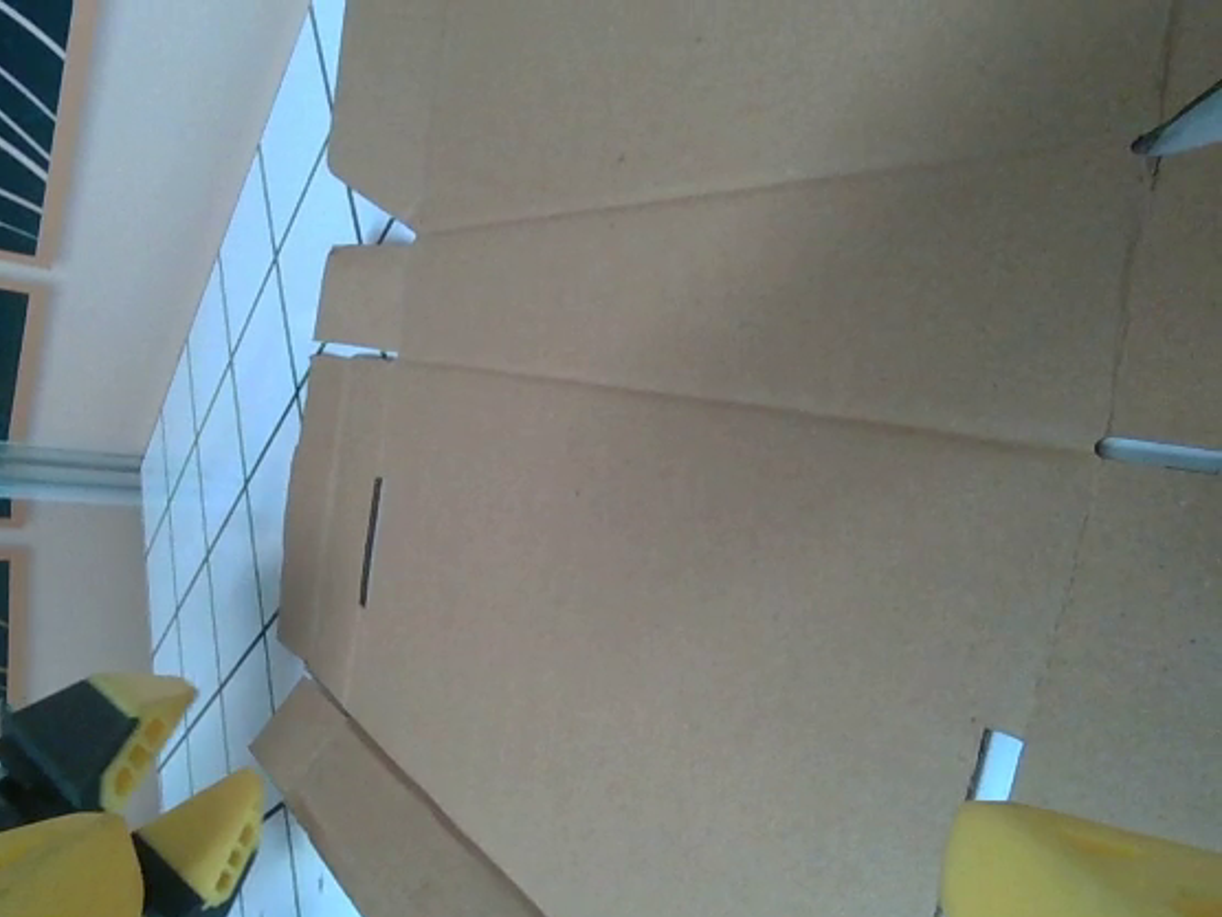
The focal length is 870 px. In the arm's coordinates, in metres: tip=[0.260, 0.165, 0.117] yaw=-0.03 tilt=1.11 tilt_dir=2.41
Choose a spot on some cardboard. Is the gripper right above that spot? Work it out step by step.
Cardboard: pixel (695, 550)
Where the gripper would land: (1048, 777)
Offset right in the image: about -0.080 m
Offset up in the image: about 0.050 m
Image right, in the arm's axes = (cos(yaw), sin(yaw)) = (cos(-0.03), sin(-0.03)) = (1.000, -0.030)
Image up, in the arm's axes = (-sin(yaw), cos(yaw)) = (0.030, 1.000)
Move = offset right * image right + offset up * image up = -0.080 * (1.000, -0.030) + 0.050 * (0.030, 1.000) = (-0.079, 0.052) m
Goal = tip + move = (0.260, 0.165) + (-0.079, 0.052) = (0.181, 0.217) m
Length of the move = sqrt((-0.079)^2 + 0.052^2) = 0.095 m
Lined up (within 0.02 m)? 0.095 >= 0.02, so no
